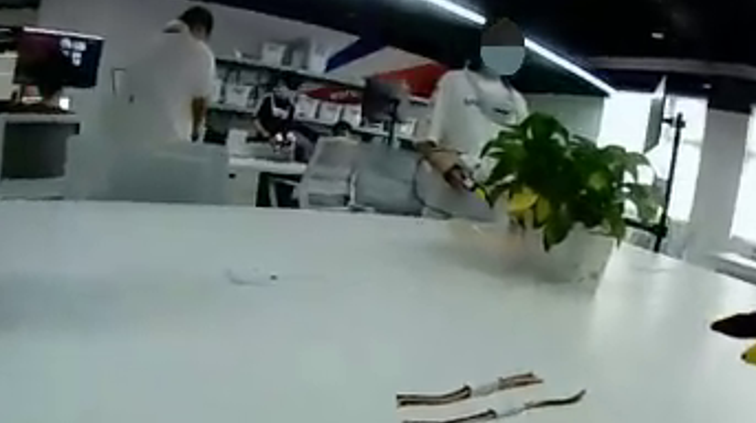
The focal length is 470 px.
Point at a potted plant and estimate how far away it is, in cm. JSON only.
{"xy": [567, 188], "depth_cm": 84.9}
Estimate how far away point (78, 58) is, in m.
2.34
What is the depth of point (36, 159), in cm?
145.4
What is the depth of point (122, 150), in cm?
95.6
